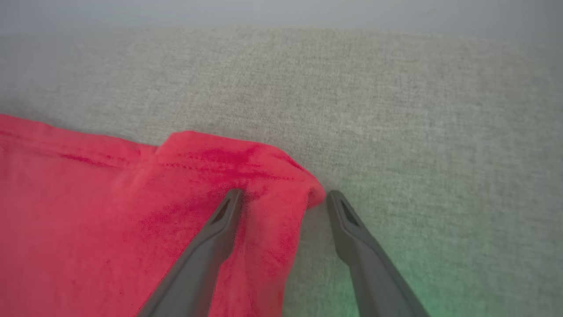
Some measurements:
Question: How far is pixel <87, 59> from me, looking through this camera?
Answer: 151 mm

Question: How far is pixel <355, 220> from me, looking through this camera?
Answer: 83 mm

Question: How far is pixel <253, 281> from me, looking through this camera?
Answer: 91 mm

Question: How far is pixel <221, 162> from me, looking through this camera?
Answer: 108 mm

Question: How far is pixel <178, 157> from me, looking through this camera?
Answer: 110 mm

Question: How far is pixel <508, 226> from me, looking through this camera?
Answer: 85 mm

Question: how far apart pixel <355, 220> and pixel <221, 162>
Answer: 67 mm

